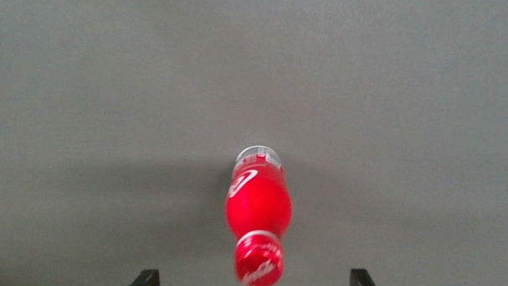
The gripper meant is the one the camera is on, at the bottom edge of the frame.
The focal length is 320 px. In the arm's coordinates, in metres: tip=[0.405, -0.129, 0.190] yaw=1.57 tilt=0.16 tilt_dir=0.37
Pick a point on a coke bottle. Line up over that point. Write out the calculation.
Coke bottle: at (259, 214)
Going straight down, the gripper lands at: (251, 275)
Error right in the image ≈ 0.005 m
Error up in the image ≈ 0.010 m
Image right, in the arm's axes = (cos(yaw), sin(yaw)) = (cos(1.57), sin(1.57)) = (0.001, 1.000)
Image up, in the arm's axes = (-sin(yaw), cos(yaw)) = (-1.000, 0.001)
Move = error right * image right + error up * image up = 0.005 * (0.001, 1.000) + 0.010 * (-1.000, 0.001) = (-0.010, 0.005) m
New position = tip + move = (0.405, -0.129) + (-0.010, 0.005) = (0.395, -0.124) m
Distance to move = sqrt((-0.010)^2 + 0.005^2) = 0.011 m
Lined up already (within 0.02 m)? 0.011 < 0.02, so yes
